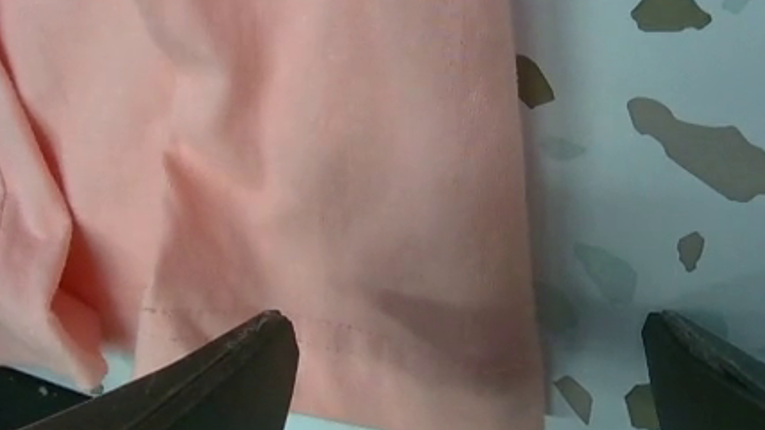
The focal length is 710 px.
(1) how far the salmon fabric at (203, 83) from gripper fingers
(Unit: metres) Just the number.
Solution: 0.078
